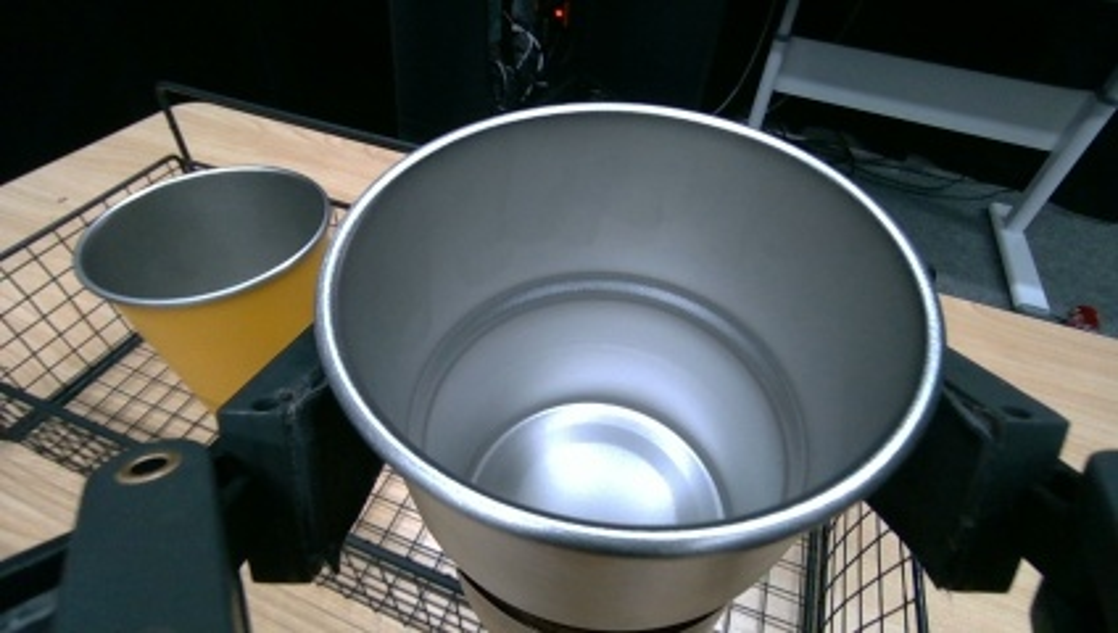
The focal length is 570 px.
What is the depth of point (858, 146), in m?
1.827
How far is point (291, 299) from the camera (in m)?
0.204
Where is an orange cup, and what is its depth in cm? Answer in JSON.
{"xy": [220, 309], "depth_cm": 18.6}
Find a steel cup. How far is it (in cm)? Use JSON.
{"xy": [620, 328], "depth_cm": 12.2}
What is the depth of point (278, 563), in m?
0.073
